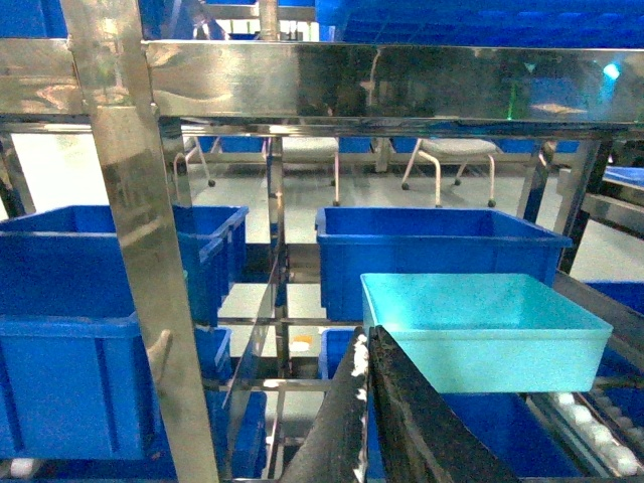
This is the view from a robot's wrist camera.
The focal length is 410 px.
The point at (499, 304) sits 29.9 inches from the camera.
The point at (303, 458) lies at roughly 2.4 inches from the camera.
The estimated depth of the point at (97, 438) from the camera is 16.2 inches.
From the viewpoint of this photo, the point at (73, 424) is 16.1 inches away.
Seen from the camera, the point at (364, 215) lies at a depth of 44.0 inches.
